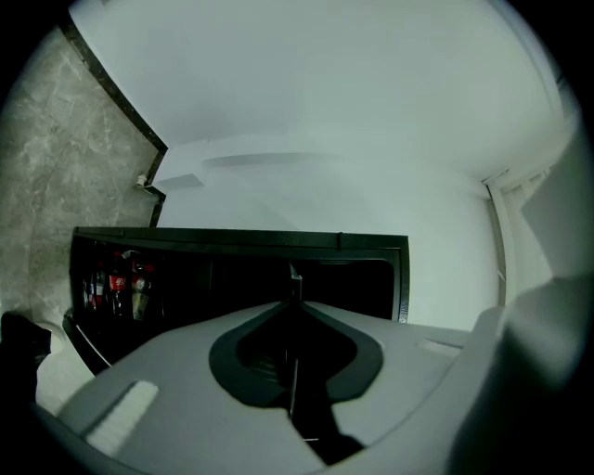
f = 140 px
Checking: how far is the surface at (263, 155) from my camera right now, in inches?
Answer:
About 24.7in.
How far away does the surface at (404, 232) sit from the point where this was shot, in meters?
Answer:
About 0.599m.
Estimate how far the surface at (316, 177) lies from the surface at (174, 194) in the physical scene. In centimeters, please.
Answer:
About 78.7cm.
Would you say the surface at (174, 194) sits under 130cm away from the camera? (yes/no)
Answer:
Yes.
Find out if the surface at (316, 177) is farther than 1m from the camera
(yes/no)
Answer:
No.
